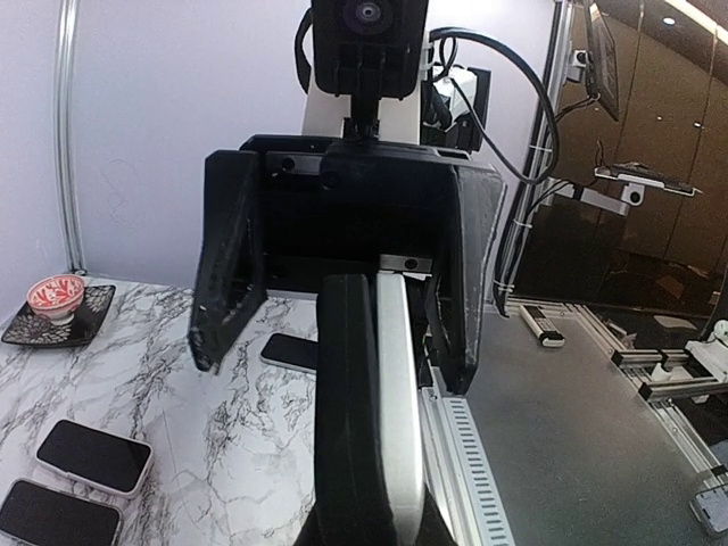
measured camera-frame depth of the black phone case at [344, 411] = 6.0 cm.
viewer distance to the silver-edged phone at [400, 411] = 6.1 cm.
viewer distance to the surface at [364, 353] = 7.1 cm.
